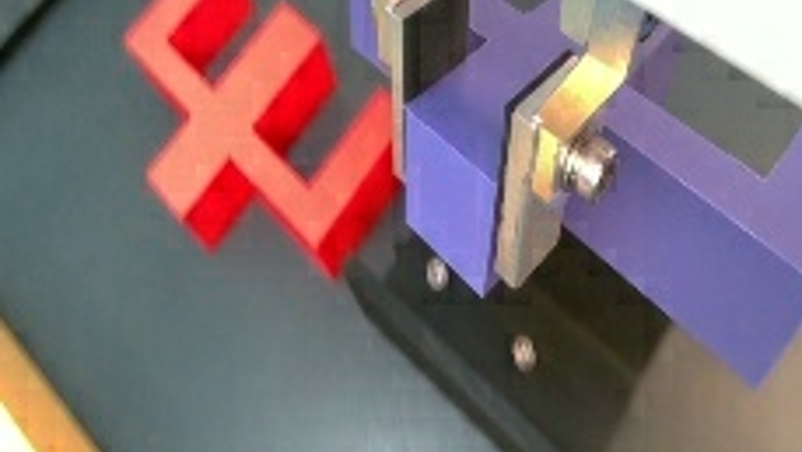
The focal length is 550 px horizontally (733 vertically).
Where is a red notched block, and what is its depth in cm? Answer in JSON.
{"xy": [239, 131], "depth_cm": 27.7}
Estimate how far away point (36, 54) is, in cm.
34.6
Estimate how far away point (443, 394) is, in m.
0.263
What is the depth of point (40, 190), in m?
0.318
